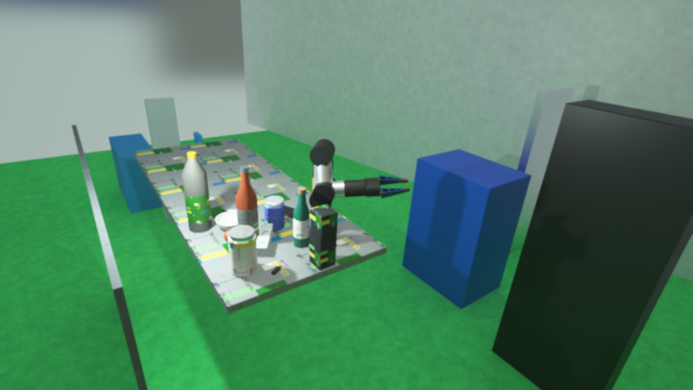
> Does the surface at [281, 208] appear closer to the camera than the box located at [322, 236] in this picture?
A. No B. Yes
A.
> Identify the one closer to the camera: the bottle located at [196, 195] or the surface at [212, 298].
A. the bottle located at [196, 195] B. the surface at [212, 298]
A.
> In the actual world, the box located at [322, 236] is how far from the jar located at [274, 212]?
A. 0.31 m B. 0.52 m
A.
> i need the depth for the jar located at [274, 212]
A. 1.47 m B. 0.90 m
A.
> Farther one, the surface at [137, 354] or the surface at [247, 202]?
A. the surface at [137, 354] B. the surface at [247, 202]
B.
